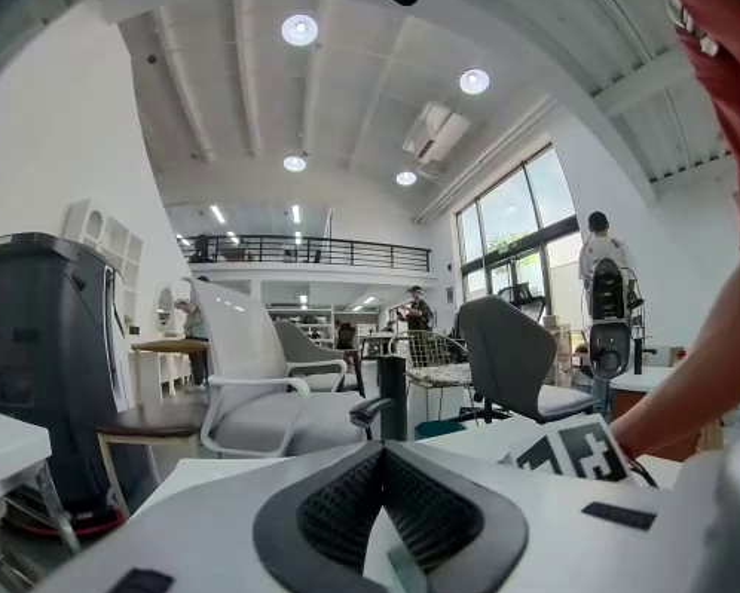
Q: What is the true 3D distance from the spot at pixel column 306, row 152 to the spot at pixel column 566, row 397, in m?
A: 6.336 m
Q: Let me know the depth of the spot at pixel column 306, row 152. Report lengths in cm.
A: 507.0 cm
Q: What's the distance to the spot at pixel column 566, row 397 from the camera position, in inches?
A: 24.4 in
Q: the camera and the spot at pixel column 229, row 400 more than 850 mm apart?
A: no
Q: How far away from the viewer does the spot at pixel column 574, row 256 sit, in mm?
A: 3072 mm
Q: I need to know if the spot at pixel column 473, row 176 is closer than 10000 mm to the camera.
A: yes
